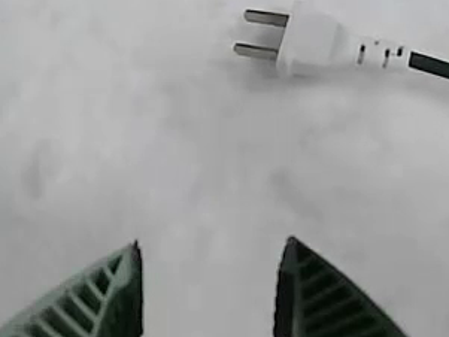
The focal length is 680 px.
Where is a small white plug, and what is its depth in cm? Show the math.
Position in the image: (316, 45)
Edge pixels: (322, 14), (322, 73)
Size in pixels = 73 - 14 = 59 px
Real size: about 1.6 cm
Distance from the camera = focal length * real size / size in pixels = 680 * 1.6 / 59 = 18.4 cm
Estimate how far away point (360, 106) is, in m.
0.184
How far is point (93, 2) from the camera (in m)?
0.202
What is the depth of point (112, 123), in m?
0.189
